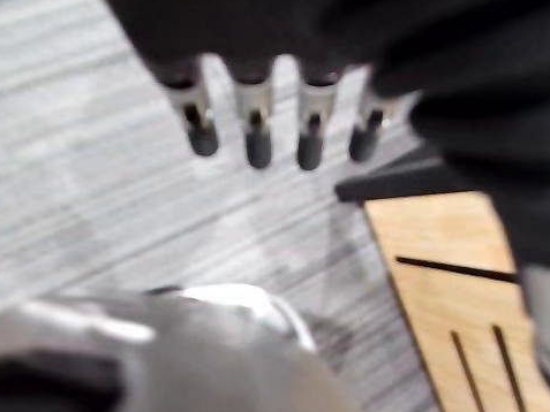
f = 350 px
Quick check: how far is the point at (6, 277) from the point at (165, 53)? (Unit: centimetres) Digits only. 67.7
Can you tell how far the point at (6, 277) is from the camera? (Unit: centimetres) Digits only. 59.4
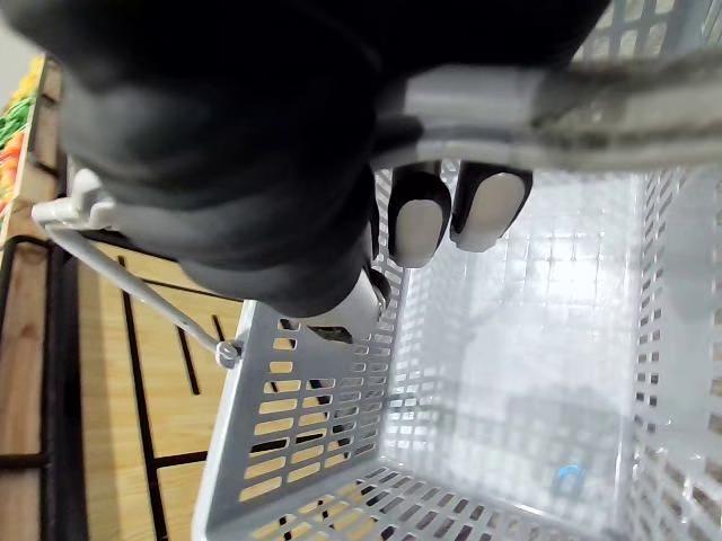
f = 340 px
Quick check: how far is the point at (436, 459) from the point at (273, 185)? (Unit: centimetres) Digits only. 31.8
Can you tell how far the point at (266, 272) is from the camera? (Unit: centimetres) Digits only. 6.6
